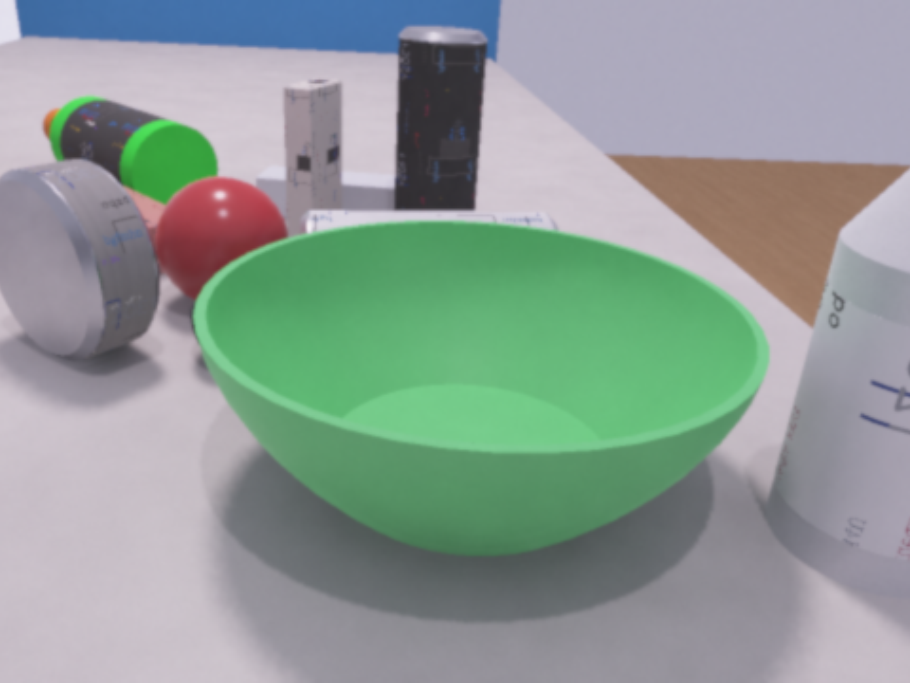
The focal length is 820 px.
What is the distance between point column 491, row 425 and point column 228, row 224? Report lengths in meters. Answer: 0.166
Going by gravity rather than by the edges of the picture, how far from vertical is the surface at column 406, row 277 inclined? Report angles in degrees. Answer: 28
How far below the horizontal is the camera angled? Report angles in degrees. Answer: 25
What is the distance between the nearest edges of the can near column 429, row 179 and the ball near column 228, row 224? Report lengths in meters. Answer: 0.098
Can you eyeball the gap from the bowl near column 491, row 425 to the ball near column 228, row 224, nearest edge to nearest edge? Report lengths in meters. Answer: 0.068
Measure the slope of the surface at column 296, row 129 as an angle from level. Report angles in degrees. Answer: 90
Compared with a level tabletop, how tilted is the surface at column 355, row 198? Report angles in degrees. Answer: 90
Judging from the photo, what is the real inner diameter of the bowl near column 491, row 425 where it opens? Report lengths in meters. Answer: 0.183
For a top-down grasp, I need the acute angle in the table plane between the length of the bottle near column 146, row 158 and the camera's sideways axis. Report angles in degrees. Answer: 43
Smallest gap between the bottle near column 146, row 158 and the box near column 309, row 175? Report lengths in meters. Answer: 0.074
